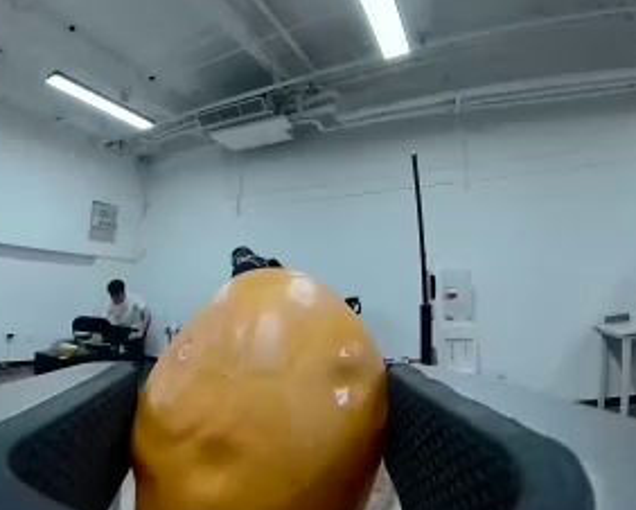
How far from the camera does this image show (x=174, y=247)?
4919 mm

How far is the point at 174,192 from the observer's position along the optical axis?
502.2 centimetres

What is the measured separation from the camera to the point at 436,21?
305.9cm

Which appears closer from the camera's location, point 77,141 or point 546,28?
point 546,28

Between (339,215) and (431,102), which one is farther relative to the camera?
(339,215)

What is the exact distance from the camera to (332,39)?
3286 millimetres

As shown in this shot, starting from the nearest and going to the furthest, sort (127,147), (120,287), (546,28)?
(546,28) → (120,287) → (127,147)

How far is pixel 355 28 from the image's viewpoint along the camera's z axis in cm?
311.8

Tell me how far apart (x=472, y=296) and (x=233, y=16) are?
137.90 inches

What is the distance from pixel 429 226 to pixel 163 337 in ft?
13.08

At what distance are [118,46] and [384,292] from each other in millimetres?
3966

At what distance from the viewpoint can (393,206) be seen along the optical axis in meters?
3.80

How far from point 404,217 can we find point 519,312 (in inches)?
59.08

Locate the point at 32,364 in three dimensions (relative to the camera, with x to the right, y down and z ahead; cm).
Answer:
(-364.7, 159.9, 358.3)

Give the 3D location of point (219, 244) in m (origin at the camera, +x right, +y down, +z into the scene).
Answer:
(-1.347, -0.124, 4.628)

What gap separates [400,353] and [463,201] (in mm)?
1689

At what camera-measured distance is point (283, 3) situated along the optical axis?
2725 millimetres

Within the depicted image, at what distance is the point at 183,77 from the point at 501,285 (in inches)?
166.39

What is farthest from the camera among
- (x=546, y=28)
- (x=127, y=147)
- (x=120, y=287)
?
(x=127, y=147)

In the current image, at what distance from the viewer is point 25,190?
3.42 m

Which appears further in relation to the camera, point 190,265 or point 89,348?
point 190,265

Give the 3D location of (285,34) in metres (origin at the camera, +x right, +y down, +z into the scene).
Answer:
(-0.265, -2.140, 2.936)

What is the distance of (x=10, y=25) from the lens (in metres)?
2.08
